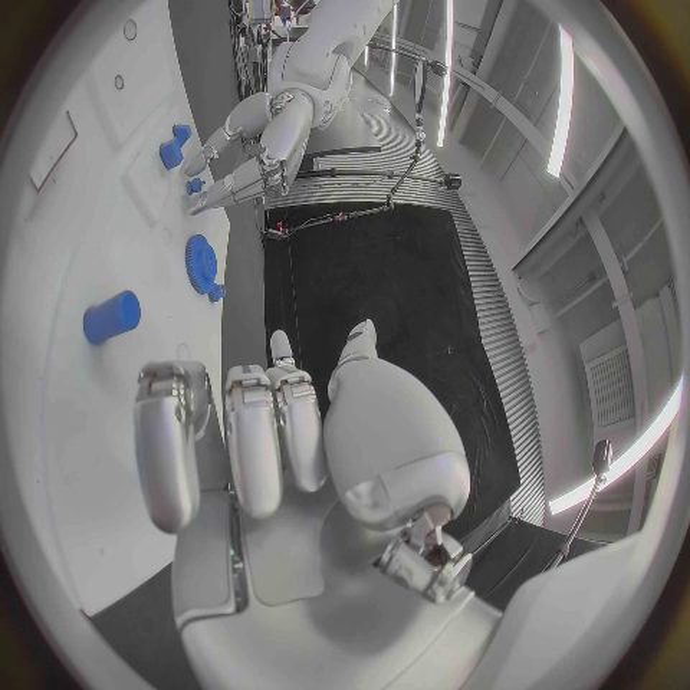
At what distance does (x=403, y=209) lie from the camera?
1258 millimetres

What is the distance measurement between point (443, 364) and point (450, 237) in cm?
85.3

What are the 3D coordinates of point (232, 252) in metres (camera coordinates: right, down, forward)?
(-0.224, -0.157, 0.358)

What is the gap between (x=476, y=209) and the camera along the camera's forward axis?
168.0 cm

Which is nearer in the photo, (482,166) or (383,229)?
(383,229)

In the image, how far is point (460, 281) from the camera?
1267mm

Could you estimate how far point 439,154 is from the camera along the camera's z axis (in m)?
1.925

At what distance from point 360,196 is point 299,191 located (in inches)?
15.61

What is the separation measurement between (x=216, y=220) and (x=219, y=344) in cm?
16.9

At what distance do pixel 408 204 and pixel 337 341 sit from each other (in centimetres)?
103.5

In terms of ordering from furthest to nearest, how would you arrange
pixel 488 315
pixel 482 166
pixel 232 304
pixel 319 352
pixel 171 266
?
pixel 482 166 > pixel 488 315 > pixel 319 352 > pixel 232 304 > pixel 171 266

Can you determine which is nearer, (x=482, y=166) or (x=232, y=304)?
(x=232, y=304)

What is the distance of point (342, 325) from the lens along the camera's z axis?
106.2cm

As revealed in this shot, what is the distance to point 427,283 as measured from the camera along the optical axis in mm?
1191

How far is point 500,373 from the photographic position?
1171mm

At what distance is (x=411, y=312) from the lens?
1132 millimetres

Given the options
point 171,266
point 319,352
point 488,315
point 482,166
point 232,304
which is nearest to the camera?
point 171,266

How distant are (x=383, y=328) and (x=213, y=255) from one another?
96.7 centimetres

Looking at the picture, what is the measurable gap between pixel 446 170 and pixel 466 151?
1054 mm

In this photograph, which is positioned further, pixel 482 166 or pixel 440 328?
pixel 482 166

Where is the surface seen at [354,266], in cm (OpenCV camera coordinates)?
(9.7, -37.5, 112.5)

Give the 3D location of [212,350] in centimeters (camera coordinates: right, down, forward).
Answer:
(-17.5, 0.6, 23.6)

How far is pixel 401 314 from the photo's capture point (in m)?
1.119
